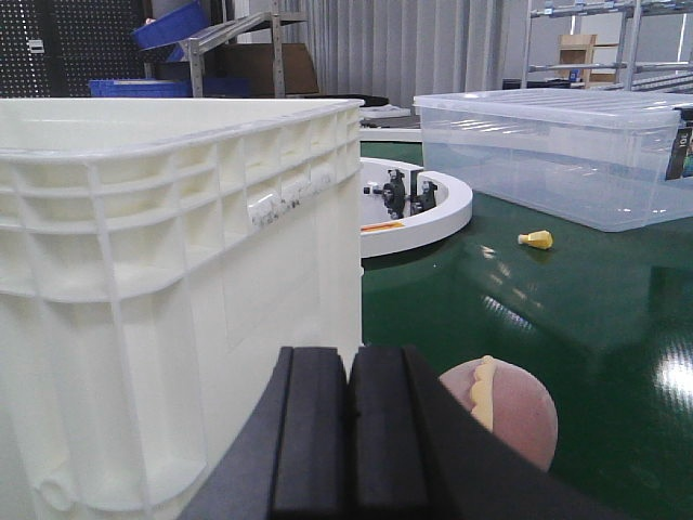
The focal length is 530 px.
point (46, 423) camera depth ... 21.5 cm
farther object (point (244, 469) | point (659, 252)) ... point (659, 252)
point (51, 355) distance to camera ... 20.3 cm
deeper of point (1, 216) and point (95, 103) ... point (95, 103)
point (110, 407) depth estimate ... 21.5 cm
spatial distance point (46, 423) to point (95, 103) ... 35.9 cm
